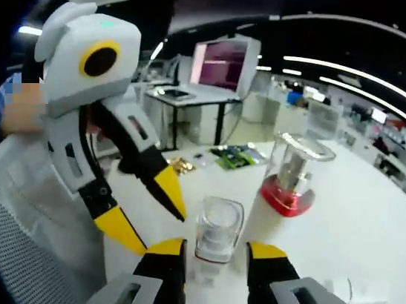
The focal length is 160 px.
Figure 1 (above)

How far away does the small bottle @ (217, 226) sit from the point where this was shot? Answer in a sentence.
The camera is 8.8 centimeters from the small bottle @ (217, 226).
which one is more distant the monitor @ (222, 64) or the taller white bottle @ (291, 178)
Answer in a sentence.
The monitor is the more distant one.
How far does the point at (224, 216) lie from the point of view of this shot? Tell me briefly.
Estimated at 9.1 centimeters.
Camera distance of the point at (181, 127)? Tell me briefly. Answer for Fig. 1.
Roughly 229.5 centimeters.
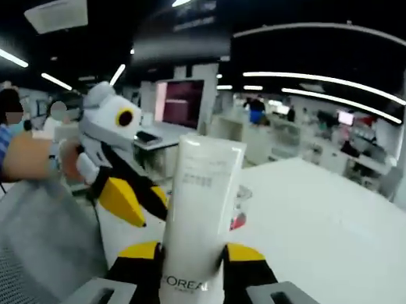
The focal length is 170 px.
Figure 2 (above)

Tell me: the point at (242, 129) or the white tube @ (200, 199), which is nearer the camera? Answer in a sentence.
That would be the white tube @ (200, 199).
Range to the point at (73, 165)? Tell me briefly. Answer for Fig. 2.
Close to 16.7 centimeters.
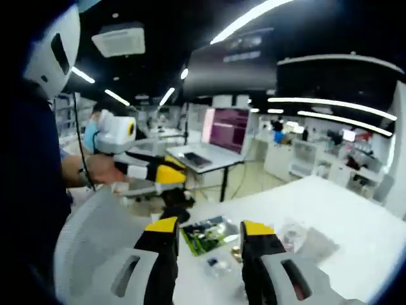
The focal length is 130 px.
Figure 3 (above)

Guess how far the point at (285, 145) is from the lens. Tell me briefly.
About 248.4 centimeters from the camera.
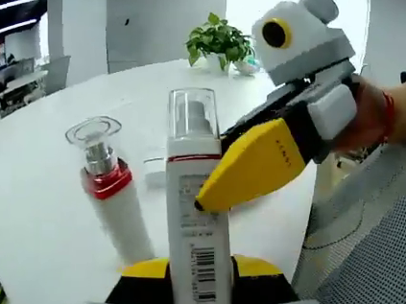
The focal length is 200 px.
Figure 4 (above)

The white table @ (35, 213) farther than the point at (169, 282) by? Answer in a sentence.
That's about 15.9 centimeters.
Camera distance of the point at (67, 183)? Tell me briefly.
Looks like 30.8 centimeters.
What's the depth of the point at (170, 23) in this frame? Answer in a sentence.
Its depth is about 261.1 centimeters.
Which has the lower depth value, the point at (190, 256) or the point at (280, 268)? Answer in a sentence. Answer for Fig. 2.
The closer one is the point at (190, 256).
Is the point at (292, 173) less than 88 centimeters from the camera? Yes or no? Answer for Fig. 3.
no
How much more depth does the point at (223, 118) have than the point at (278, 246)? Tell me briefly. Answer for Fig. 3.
65.1 centimeters more distance.
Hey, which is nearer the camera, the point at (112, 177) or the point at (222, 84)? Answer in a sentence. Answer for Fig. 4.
It's the point at (112, 177).
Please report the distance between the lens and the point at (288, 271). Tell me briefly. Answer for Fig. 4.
Estimated at 19.9 centimeters.
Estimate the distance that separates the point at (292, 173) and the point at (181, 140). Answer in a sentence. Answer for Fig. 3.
I get 169.4 centimeters.
